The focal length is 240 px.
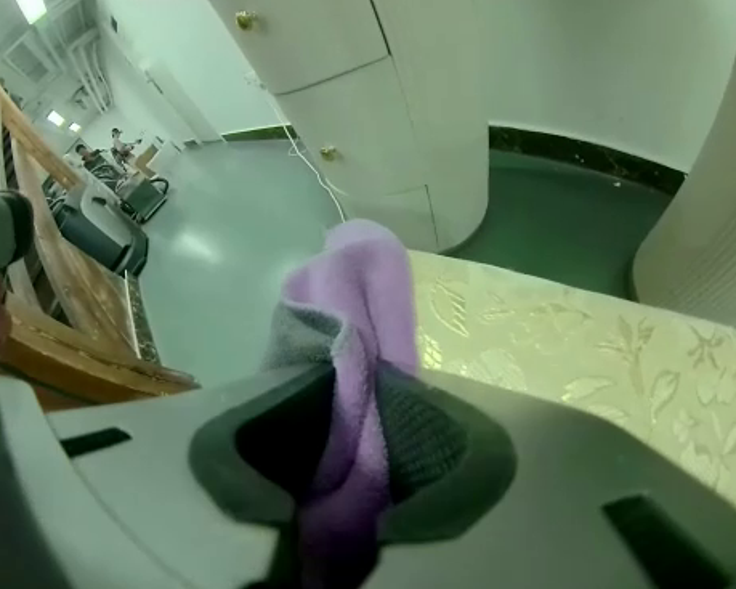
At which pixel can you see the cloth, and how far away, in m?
(366, 305), 0.126 m

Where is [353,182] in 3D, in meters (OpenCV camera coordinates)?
(-0.026, -0.199, 0.396)

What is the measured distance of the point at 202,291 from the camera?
938 mm

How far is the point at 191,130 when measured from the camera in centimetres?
208.0

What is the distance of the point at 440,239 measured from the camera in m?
0.53

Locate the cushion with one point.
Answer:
[616, 366]

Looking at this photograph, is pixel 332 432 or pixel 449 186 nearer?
pixel 332 432

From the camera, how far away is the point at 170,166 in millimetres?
2493

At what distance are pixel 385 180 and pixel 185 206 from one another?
187.6 centimetres

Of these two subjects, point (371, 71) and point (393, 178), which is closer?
point (371, 71)

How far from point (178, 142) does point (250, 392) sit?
15.393ft

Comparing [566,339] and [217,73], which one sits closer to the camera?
[566,339]

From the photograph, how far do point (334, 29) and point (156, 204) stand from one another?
2535 mm

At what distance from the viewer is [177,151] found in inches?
110.46

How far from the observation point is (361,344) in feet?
0.36

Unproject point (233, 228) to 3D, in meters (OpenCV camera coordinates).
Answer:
(-0.674, -0.308, 1.066)

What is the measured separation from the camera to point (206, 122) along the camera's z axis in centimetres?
170.9

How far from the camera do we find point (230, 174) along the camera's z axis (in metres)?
1.41

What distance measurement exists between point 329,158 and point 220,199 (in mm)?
1319
